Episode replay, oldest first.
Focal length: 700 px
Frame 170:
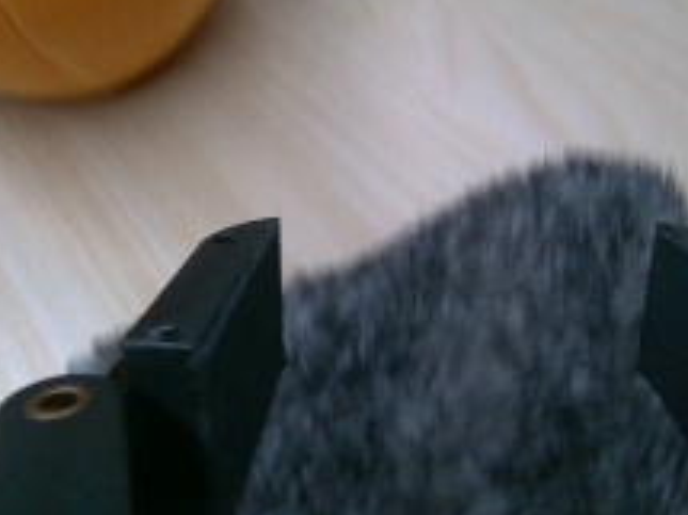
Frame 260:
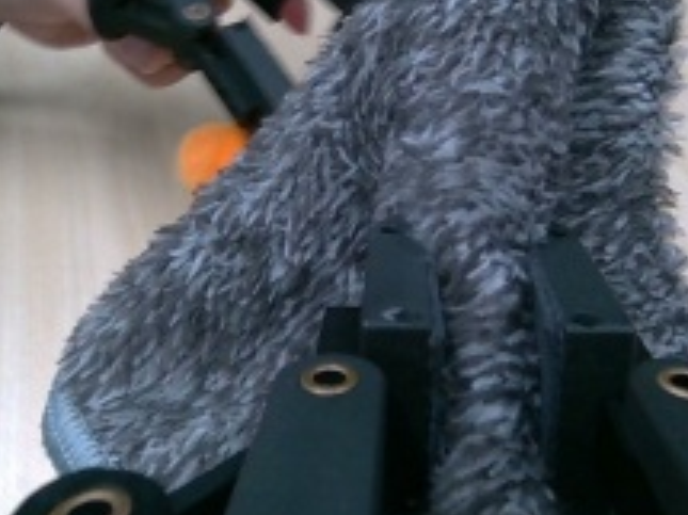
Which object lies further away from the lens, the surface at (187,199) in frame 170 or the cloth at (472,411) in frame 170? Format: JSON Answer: {"result": "surface at (187,199) in frame 170"}
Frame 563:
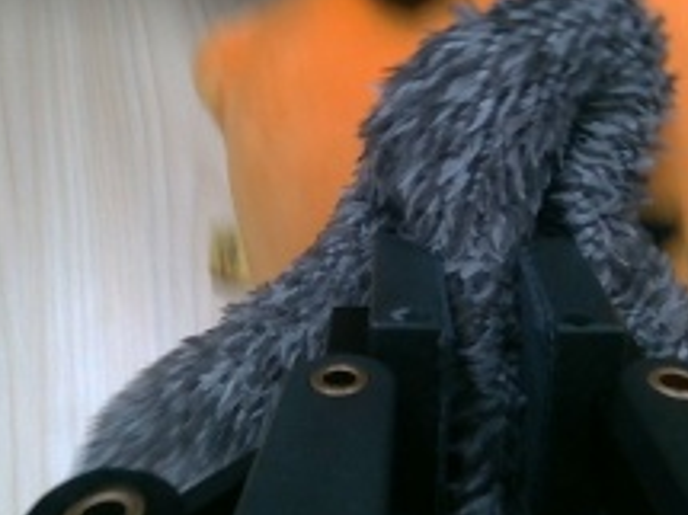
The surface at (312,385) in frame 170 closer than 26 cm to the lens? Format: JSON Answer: {"result": true}
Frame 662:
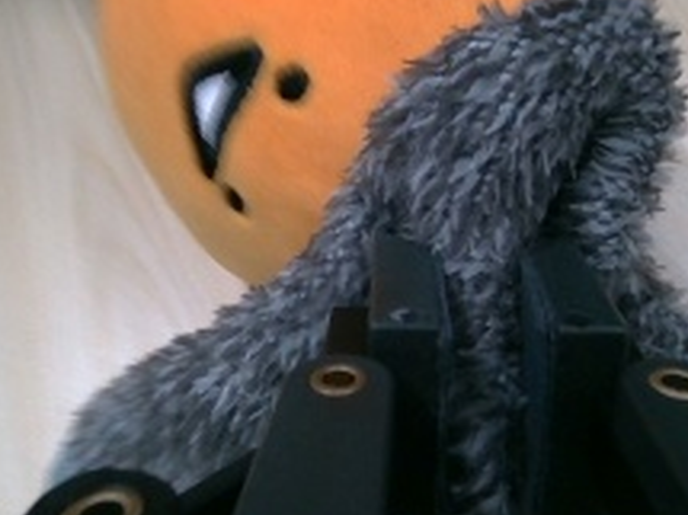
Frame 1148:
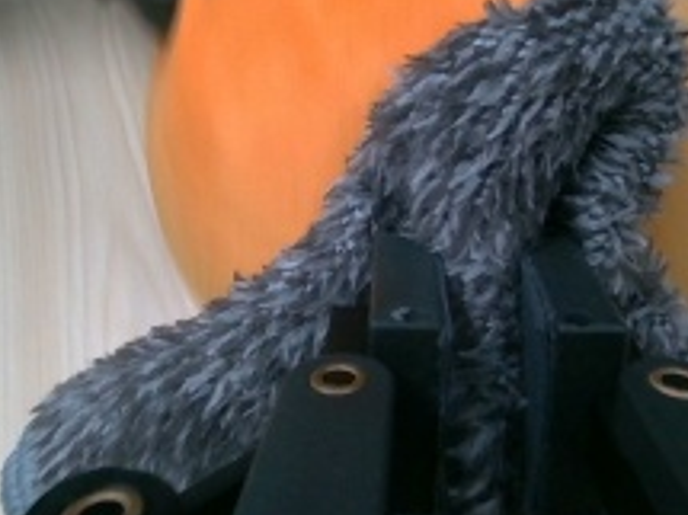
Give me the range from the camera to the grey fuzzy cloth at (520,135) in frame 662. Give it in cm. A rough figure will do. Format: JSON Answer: {"result_cm": 9}
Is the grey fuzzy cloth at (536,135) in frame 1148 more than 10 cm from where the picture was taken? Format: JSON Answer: {"result": false}
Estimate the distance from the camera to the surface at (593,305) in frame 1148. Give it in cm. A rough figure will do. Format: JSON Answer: {"result_cm": 7}
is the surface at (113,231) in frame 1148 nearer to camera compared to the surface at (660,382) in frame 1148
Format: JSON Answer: {"result": false}
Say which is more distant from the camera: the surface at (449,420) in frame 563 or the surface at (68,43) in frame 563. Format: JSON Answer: {"result": "surface at (68,43) in frame 563"}
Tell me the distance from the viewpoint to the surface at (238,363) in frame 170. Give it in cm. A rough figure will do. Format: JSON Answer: {"result_cm": 8}
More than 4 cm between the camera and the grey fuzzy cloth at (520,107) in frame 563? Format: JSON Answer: {"result": true}
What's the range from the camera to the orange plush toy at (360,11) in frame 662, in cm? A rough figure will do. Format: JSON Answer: {"result_cm": 11}
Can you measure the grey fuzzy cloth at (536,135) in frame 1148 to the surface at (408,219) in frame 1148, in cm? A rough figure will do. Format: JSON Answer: {"result_cm": 2}
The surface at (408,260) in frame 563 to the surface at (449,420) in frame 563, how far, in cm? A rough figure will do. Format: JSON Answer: {"result_cm": 2}
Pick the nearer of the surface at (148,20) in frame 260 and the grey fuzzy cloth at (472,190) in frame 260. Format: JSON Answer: {"result": "grey fuzzy cloth at (472,190) in frame 260"}
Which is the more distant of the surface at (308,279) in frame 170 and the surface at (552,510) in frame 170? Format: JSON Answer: {"result": "surface at (308,279) in frame 170"}
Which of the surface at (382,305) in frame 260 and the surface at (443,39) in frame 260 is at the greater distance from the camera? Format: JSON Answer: {"result": "surface at (443,39) in frame 260"}
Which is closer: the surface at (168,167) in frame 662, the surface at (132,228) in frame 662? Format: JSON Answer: {"result": "surface at (168,167) in frame 662"}
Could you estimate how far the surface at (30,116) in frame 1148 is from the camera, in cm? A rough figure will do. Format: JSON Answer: {"result_cm": 27}
